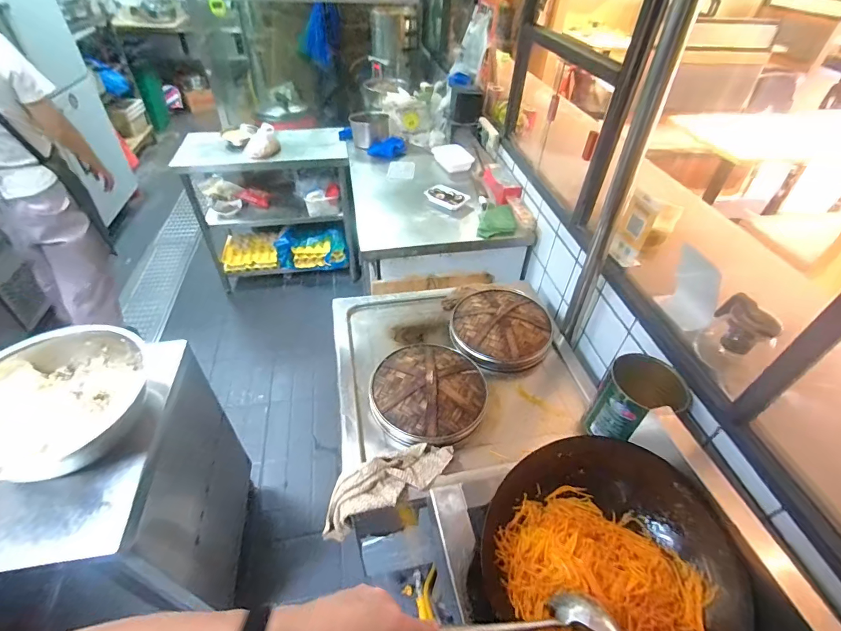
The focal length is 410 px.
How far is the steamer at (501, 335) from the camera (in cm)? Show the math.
Endpoints: (448, 329), (553, 329)
Physical size: about 29.1 cm
Size in the image = 553 - 448 = 105 px
Distance from the camera = focal length * physical size / size in the image = 410 * 29.1 / 105 = 113.6 cm
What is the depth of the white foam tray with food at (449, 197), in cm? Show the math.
Endpoints: (427, 189), (464, 205)
Physical size: about 15.3 cm
Size in the image = sqrt((464 - 427)^2 + (205 - 189)^2) = 40 px
Distance from the camera = focal length * physical size / size in the image = 410 * 15.3 / 40 = 156.8 cm
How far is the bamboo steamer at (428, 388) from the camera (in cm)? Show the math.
Endpoints: (369, 394), (487, 394)
Physical size: about 28.4 cm
Size in the image = 487 - 369 = 118 px
Distance from the camera = focal length * physical size / size in the image = 410 * 28.4 / 118 = 98.7 cm
